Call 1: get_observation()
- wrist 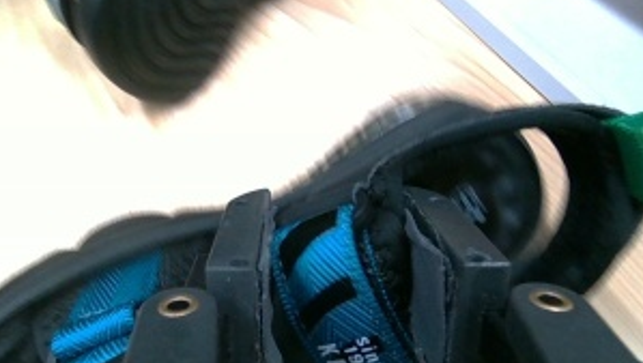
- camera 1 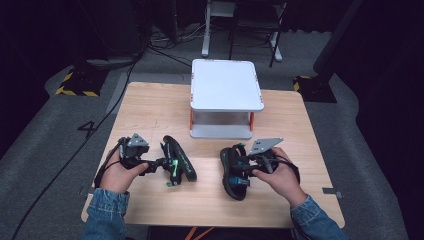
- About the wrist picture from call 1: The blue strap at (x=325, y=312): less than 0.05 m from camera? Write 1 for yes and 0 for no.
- 0
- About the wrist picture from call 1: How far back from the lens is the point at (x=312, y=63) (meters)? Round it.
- 0.24 m
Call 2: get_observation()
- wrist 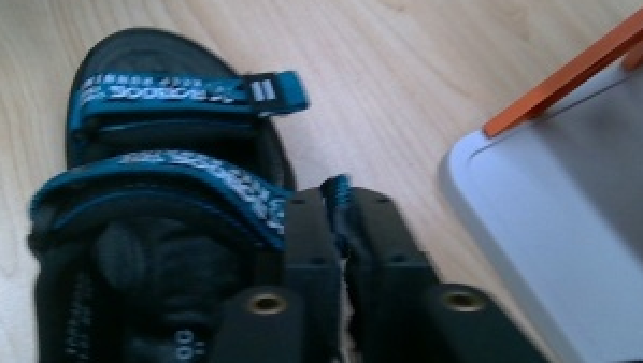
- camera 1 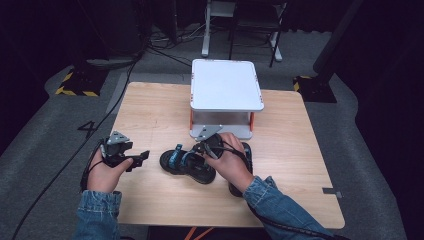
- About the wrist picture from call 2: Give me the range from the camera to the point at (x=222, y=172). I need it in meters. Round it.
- 0.11 m
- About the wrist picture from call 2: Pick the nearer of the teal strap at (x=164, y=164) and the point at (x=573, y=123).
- the teal strap at (x=164, y=164)
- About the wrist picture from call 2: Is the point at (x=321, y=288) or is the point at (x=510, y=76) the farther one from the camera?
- the point at (x=510, y=76)
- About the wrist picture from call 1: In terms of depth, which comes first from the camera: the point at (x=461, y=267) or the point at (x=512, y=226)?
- the point at (x=461, y=267)
